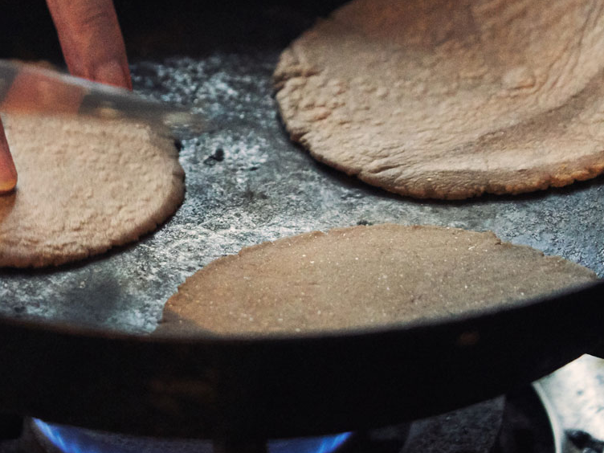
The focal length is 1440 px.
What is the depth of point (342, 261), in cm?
34.5
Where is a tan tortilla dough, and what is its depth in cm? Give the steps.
Location: (361, 280)
Opposite edges: (169, 299), (589, 271)
Apparent size = √((589 − 169)² + (299 − 271)²) = 421 px
True size ≈ 9.8 cm
Distance = focal length × true size ÷ apparent size = 1440 × 9.8 ÷ 421 = 33.5 cm
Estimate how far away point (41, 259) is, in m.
0.347
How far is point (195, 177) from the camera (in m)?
0.389
